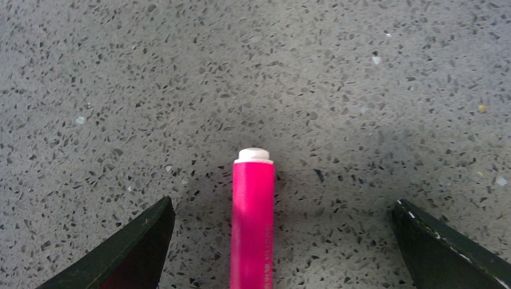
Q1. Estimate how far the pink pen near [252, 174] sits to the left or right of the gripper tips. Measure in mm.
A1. left by 9 millimeters

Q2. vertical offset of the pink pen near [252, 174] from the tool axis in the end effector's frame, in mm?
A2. up by 11 millimeters

